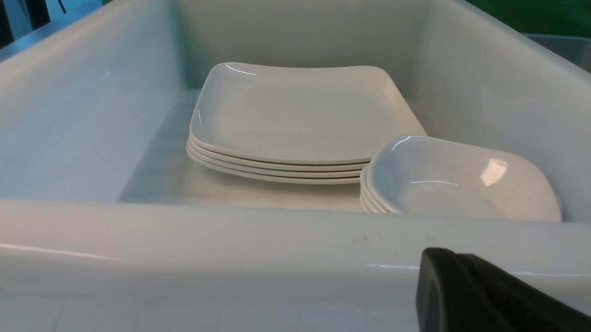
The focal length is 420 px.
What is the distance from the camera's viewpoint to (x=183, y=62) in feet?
1.916

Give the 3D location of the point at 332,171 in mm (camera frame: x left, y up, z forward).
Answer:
(-33, 0, 383)

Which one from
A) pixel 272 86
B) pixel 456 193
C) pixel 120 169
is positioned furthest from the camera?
pixel 272 86

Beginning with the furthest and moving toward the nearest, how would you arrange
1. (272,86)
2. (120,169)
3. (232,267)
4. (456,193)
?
(272,86), (120,169), (456,193), (232,267)

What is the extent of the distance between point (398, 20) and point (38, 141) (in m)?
0.460

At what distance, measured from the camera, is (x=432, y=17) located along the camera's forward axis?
54.9cm

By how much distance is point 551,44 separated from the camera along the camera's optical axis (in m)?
0.613

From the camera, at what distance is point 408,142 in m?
0.338

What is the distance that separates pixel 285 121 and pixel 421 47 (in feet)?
0.773

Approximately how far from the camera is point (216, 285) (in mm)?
145

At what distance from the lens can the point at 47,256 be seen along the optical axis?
5.63 inches

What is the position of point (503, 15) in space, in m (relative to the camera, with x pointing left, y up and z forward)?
(-0.299, 0.226, 0.608)

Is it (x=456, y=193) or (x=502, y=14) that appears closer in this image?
(x=456, y=193)

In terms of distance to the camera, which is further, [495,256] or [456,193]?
[456,193]

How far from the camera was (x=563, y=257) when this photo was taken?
0.480 feet

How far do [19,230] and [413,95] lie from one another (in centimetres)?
53.9

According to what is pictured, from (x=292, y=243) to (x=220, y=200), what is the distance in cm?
24.6

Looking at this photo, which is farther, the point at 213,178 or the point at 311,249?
the point at 213,178

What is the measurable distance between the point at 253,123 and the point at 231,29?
17.3cm

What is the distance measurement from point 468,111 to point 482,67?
1.82 inches

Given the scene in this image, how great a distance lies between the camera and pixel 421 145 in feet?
1.119

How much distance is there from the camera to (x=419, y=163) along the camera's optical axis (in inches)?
13.35

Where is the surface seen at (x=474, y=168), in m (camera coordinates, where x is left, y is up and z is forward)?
(-0.142, 0.002, 0.333)
